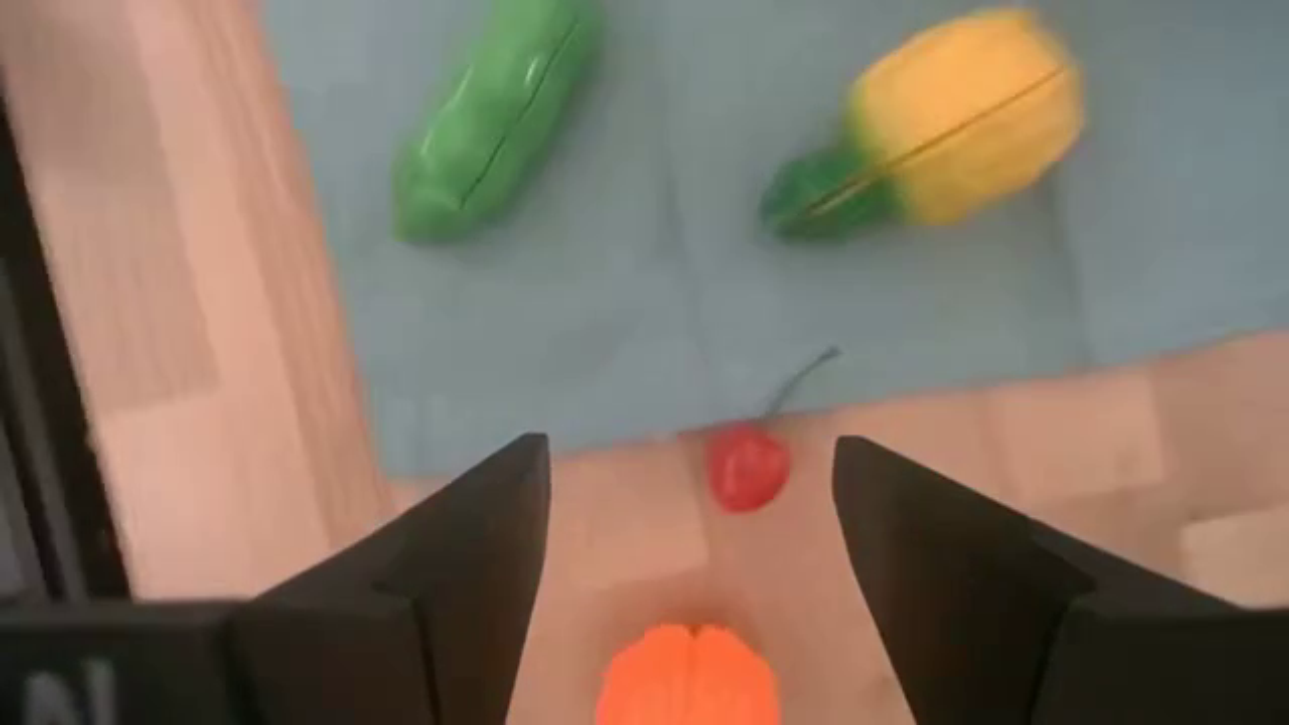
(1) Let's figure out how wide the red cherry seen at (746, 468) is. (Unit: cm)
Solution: 2.4 cm
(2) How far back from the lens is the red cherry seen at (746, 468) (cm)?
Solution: 18.2 cm
